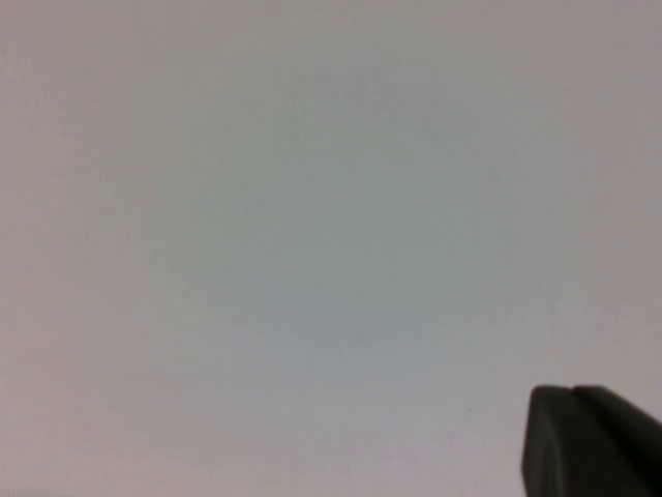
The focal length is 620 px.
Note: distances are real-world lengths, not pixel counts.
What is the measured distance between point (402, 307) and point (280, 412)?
0.146 m

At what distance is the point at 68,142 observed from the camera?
1.655ft

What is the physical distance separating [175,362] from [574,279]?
34.8 centimetres

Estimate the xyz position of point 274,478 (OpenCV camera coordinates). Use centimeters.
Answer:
(-4.4, 20.4, 57.4)

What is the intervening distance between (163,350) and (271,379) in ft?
0.320

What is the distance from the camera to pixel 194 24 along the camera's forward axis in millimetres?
475

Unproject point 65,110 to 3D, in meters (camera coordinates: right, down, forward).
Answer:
(-0.203, -0.115, 0.497)

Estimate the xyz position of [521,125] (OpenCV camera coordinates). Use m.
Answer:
(0.157, -0.102, 0.494)

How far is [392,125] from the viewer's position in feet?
1.629

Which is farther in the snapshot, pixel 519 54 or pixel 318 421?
pixel 318 421

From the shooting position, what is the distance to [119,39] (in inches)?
18.94

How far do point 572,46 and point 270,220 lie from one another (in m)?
0.269

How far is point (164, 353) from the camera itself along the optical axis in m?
0.549

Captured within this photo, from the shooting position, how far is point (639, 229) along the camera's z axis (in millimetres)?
513

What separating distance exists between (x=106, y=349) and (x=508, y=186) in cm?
36.9

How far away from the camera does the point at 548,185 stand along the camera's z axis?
1.659 ft

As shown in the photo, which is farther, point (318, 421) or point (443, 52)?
point (318, 421)

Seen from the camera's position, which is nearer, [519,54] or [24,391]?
[519,54]

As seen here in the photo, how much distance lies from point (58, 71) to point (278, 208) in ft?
0.655

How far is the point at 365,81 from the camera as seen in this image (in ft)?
1.599

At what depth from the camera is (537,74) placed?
48.3cm
